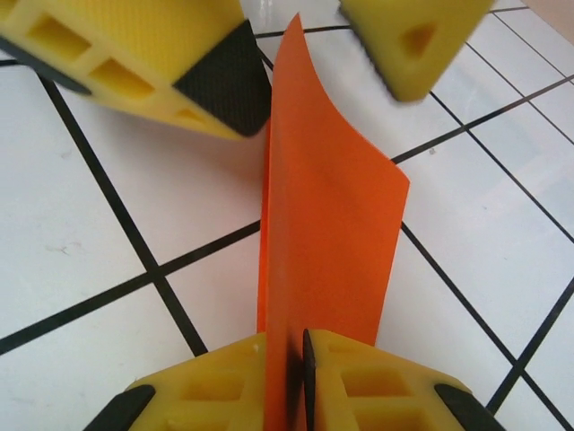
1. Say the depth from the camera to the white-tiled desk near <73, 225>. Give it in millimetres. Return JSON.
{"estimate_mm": 109}
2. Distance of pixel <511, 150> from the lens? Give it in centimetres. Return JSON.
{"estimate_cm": 22.4}
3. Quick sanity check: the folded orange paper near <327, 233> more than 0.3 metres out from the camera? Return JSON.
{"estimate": false}
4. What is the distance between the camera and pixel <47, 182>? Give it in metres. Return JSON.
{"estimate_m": 0.113}
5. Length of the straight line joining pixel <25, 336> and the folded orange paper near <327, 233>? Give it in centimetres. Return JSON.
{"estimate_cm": 9.8}
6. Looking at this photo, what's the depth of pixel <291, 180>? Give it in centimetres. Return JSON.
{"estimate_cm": 14.2}
